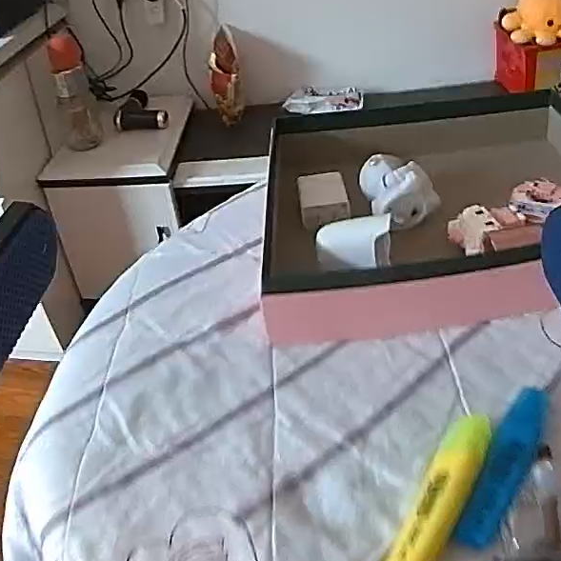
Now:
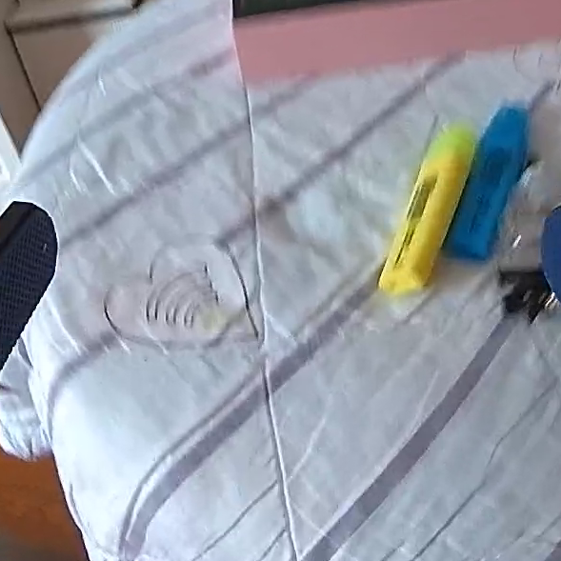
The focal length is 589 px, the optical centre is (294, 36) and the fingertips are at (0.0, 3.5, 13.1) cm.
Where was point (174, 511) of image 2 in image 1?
out of view
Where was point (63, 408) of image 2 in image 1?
out of view
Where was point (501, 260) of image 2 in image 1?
[499, 553]
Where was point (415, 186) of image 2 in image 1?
[426, 480]
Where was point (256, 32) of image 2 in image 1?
[284, 300]
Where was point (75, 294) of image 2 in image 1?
[99, 549]
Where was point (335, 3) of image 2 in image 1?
[365, 282]
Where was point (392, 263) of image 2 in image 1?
[397, 555]
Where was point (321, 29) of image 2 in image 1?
[349, 298]
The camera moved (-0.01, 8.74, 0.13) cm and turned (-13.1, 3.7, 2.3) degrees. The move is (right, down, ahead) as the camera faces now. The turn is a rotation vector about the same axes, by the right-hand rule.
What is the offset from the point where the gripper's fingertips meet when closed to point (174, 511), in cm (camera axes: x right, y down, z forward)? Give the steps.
Same point in image 1: out of view, so can't triangulate
Estimated depth ≈ 15.2 cm
Right of the camera ≈ -4.2 cm
Down from the camera ≈ 16.6 cm
Offset = (right, down, depth) − fingertips = (-4.2, 16.6, 15.2) − (0.0, 3.5, 13.1) = (-4.2, 13.1, 2.1) cm
If I closed now, would that point be between the fingertips? no
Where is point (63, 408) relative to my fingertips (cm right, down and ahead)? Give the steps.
Same point in image 1: out of view, so can't triangulate
Estimated depth ≈ 19.3 cm
Right of the camera ≈ -9.5 cm
Down from the camera ≈ 15.3 cm
Offset = (right, down, depth) − fingertips = (-9.5, 15.3, 19.3) − (0.0, 3.5, 13.1) = (-9.5, 11.8, 6.2) cm
If I closed now, would that point be between the fingertips? no
